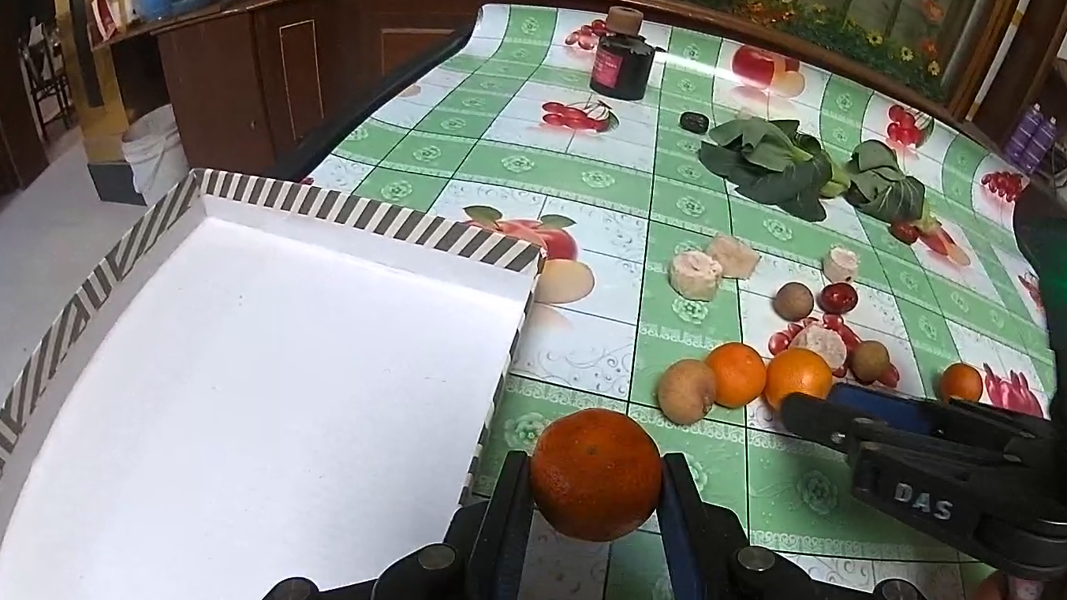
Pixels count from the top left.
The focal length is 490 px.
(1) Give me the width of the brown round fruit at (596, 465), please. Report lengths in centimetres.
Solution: Maybe 3.1 centimetres.
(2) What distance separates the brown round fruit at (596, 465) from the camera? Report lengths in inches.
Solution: The brown round fruit at (596, 465) sits about 4.2 inches away.
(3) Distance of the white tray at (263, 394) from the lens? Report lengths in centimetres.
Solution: Depth: 17.4 centimetres.
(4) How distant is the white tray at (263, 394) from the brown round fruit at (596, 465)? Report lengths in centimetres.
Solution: roughly 15.8 centimetres
